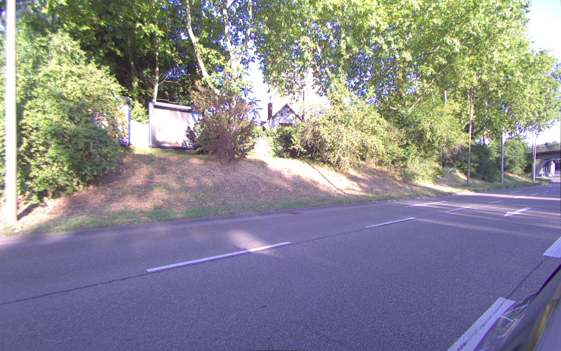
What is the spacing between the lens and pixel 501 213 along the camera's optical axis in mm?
11007

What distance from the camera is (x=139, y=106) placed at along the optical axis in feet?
64.7

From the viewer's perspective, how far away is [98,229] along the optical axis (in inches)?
287

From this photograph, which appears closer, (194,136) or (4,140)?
(4,140)

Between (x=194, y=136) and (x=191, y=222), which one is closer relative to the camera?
(x=191, y=222)

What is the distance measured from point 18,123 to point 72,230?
3302 mm

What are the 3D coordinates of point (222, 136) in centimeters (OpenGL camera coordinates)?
(-292, 185, -1568)

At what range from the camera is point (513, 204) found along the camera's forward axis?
1430 centimetres

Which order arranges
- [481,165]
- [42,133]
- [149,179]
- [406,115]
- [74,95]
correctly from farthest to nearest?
1. [481,165]
2. [406,115]
3. [149,179]
4. [74,95]
5. [42,133]

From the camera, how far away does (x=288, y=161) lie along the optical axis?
20.5 m

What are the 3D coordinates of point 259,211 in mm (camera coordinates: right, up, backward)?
(-619, -1373, -10571)

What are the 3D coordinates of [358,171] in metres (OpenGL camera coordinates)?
(6.37, 0.06, -22.69)

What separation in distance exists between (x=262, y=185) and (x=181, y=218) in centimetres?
662

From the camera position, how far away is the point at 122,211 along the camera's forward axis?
30.7 feet

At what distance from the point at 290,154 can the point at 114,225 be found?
65.9ft

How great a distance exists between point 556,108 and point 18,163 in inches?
2640

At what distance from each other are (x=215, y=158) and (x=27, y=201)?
949cm

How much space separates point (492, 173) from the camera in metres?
38.8

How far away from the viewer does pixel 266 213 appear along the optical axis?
10701 mm

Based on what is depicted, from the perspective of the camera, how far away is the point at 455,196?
1963 cm

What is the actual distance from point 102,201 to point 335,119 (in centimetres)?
1573

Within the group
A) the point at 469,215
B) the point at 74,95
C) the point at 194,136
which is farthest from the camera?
the point at 194,136

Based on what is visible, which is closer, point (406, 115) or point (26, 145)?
point (26, 145)
